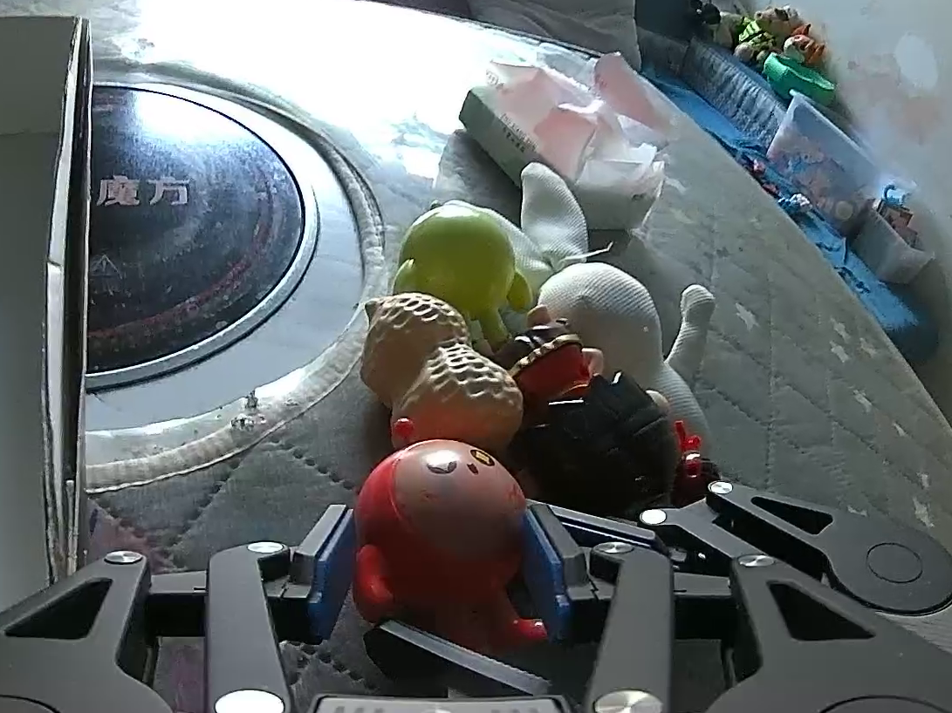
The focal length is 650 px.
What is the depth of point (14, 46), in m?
0.232
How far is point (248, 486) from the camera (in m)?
0.204
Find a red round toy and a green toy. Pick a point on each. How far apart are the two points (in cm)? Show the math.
Red round toy: at (437, 513), depth ≈ 14.6 cm
Green toy: at (457, 258), depth ≈ 25.8 cm
Offset in the image plane ≈ 7.7 cm
Depth offset = 25.8 − 14.6 = 11.2 cm
Total distance = √(offset in the image plane² + depth offset²) = √(7.7² + 11.2²) = 13.6 cm
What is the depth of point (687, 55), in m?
2.133
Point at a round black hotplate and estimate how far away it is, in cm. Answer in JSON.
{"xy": [205, 222], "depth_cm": 28.7}
